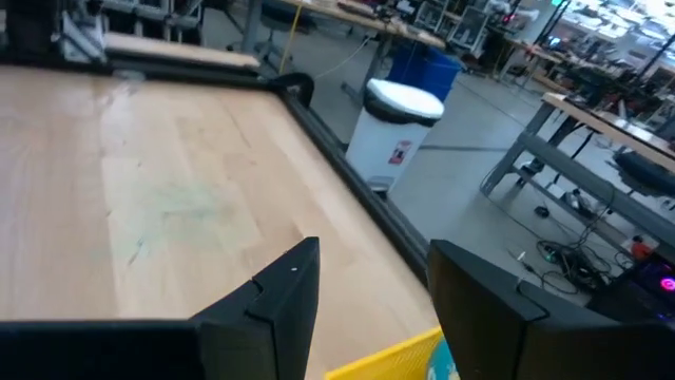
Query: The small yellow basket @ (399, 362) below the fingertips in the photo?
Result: Yes.
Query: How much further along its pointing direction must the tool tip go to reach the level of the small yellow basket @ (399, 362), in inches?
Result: Approx. 4.3 inches.
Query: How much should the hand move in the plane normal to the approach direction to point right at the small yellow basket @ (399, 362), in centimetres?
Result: Right 3.7 centimetres / down 16.6 centimetres.
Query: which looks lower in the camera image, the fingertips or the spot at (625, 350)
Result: The spot at (625, 350).
